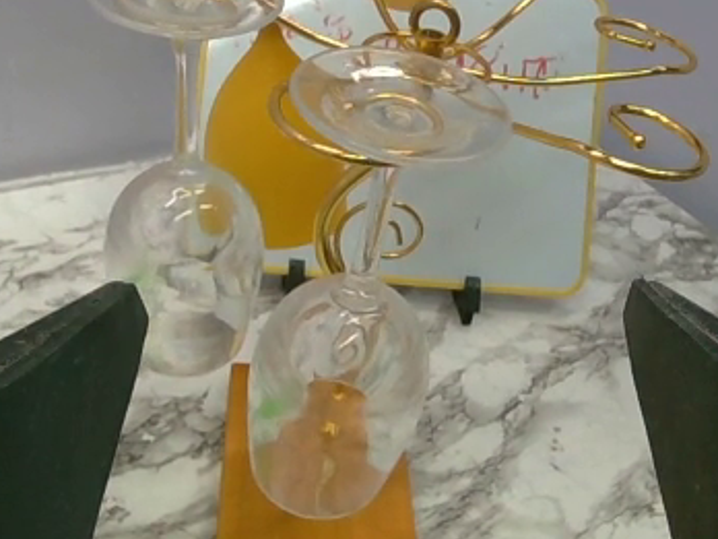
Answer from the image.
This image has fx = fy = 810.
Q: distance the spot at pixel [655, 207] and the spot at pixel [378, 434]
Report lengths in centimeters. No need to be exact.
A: Straight line: 67 centimeters.
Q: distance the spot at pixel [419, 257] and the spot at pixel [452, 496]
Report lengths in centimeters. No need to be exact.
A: Straight line: 21 centimeters.
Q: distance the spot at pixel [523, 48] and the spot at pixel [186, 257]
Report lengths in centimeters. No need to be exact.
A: Straight line: 45 centimeters.
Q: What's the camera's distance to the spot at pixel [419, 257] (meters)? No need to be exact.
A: The spot at pixel [419, 257] sits about 0.69 meters away.
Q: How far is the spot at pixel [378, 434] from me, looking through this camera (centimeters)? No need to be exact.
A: I'd estimate 32 centimeters.
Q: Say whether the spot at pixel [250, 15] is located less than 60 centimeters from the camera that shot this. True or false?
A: true
